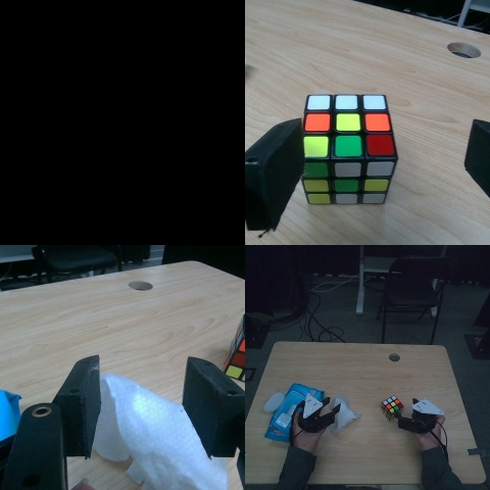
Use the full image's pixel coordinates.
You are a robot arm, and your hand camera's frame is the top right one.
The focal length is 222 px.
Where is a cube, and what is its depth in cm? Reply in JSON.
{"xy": [348, 148], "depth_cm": 12.1}
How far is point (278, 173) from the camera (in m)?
0.071
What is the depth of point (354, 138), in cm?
11.7
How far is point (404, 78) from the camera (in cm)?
27.4
